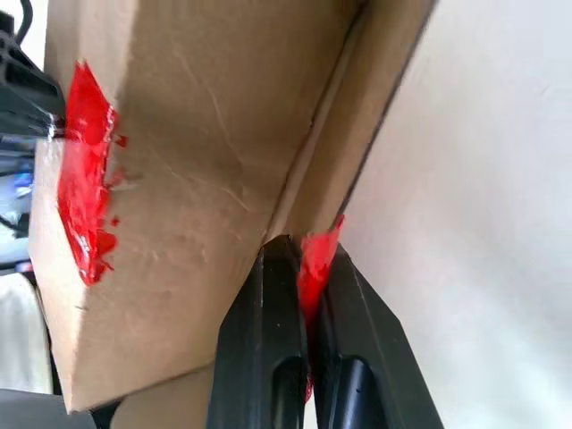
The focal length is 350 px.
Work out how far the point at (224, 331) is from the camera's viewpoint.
6.1 cm
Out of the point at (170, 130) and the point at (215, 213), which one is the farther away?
the point at (215, 213)
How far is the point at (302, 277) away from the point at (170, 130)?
4.3 cm
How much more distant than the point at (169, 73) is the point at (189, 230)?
2.7 cm
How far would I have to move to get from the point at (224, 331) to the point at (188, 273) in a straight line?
4.6 cm
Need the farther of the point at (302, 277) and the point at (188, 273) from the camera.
the point at (188, 273)
